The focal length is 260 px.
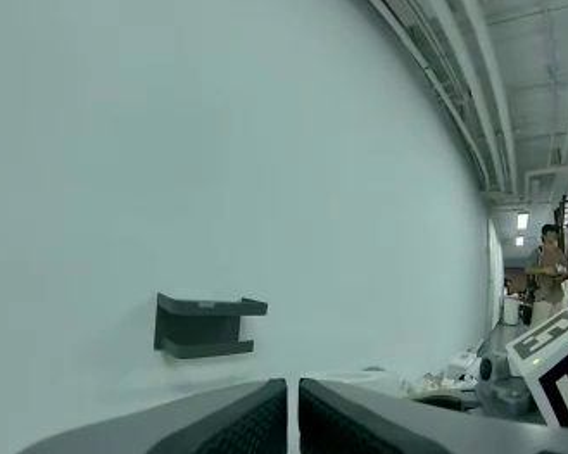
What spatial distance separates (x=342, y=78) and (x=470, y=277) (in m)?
2.38

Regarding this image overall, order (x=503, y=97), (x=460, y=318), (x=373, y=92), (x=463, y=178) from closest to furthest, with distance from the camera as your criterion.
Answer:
1. (x=373, y=92)
2. (x=503, y=97)
3. (x=460, y=318)
4. (x=463, y=178)

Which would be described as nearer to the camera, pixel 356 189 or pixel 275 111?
pixel 275 111

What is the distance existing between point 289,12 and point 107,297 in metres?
0.92

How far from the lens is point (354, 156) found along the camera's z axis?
86.7 cm

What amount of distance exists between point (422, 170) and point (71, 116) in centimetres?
151.7

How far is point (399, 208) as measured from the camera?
1084 millimetres

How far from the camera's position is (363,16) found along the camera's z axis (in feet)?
3.66

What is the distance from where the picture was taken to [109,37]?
1.217 ft

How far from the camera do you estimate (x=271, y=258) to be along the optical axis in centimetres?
58.2

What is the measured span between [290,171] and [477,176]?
3562mm

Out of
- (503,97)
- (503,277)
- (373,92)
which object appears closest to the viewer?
(373,92)

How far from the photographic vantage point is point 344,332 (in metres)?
0.74

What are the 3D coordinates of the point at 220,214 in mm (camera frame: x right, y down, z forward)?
(-125, -24, 504)

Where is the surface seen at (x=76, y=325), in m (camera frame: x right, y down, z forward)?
(-0.310, 0.141, 0.313)

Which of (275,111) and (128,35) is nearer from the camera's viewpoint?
(128,35)

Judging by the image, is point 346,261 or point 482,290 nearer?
point 346,261

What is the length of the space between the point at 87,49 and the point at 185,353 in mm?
540

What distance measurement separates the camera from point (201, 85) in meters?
0.50

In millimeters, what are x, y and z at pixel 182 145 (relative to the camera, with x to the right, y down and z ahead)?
(-189, -153, 462)

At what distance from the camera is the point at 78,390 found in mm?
294

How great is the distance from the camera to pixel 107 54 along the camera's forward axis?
37.1 centimetres

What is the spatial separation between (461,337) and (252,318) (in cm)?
238.6
